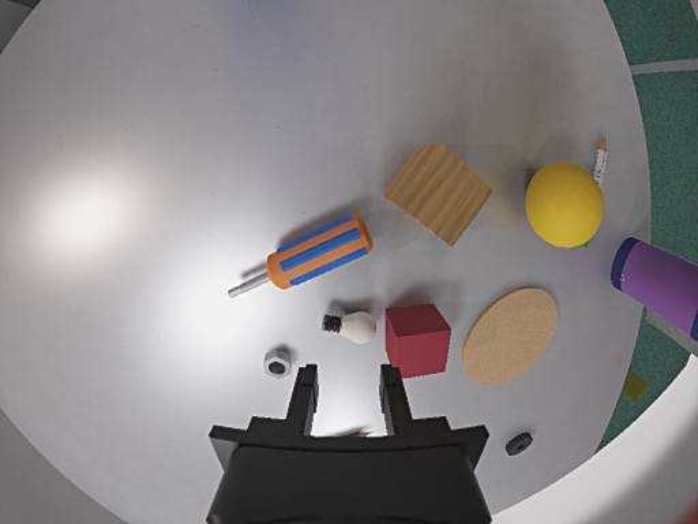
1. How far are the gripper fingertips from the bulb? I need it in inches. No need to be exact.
Around 2 in
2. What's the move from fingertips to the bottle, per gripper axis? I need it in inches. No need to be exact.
11 in right, 1 in up, 1 in forward
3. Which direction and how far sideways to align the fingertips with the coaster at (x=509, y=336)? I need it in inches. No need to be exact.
5 in right
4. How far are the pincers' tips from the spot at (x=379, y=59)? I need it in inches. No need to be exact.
Around 7 in
